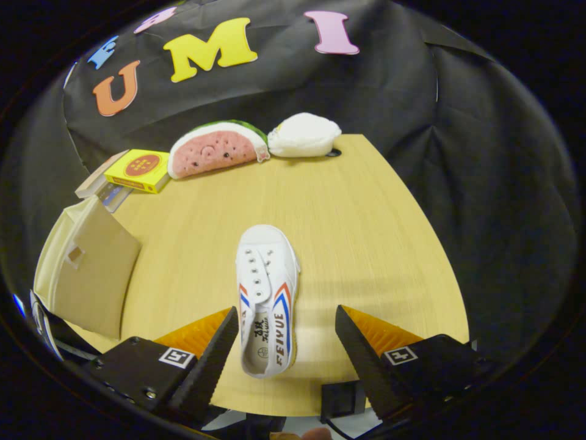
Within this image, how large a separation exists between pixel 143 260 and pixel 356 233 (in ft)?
1.327

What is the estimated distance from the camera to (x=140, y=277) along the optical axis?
10.58 inches

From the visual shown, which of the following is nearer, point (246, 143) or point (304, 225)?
point (304, 225)

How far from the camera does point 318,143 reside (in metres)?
0.438

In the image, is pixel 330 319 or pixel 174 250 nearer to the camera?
pixel 330 319

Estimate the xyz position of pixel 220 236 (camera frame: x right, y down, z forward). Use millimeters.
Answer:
(-129, 32, 331)

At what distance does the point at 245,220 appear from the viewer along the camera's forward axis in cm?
35.5

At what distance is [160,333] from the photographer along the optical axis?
7.41 inches

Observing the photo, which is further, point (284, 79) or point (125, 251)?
point (284, 79)

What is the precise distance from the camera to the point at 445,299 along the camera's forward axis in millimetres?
188

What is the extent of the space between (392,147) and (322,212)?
65.0cm

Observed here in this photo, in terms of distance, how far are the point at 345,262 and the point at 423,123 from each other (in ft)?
2.727

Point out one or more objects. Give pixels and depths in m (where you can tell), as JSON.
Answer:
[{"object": "white canvas shoe", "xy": [265, 299], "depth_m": 0.194}, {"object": "wooden counter", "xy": [370, 244], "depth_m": 0.284}, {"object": "watermelon-slice plush", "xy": [215, 150], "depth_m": 0.449}, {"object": "yellow box", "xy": [138, 171], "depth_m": 0.472}, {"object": "storage box", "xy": [91, 268]}, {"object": "white plush", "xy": [304, 135], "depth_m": 0.428}]

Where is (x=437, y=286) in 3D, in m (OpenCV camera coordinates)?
(0.207, 0.108, 0.207)

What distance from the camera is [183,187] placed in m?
0.484

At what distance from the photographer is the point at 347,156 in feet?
1.647

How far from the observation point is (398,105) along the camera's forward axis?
57.8cm

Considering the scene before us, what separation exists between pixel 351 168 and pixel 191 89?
697 mm
